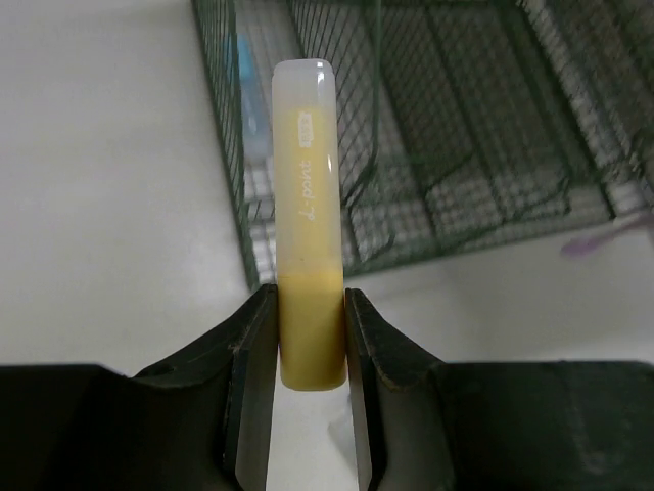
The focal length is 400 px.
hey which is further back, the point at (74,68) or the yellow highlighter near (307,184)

The point at (74,68).

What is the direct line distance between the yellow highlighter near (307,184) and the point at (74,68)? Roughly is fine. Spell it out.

Three hundred twelve millimetres.

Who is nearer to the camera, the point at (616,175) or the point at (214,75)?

The point at (214,75).

